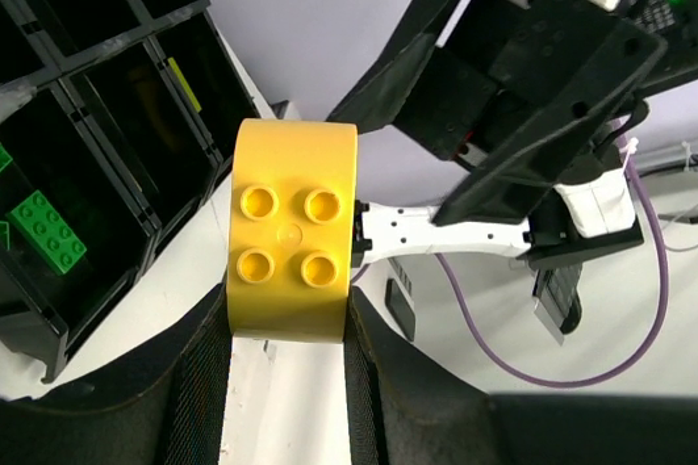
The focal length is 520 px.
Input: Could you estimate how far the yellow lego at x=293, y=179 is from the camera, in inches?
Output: 5.1 inches
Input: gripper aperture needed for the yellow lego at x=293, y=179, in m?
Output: 0.031 metres
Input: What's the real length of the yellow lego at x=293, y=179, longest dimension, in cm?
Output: 5.7 centimetres
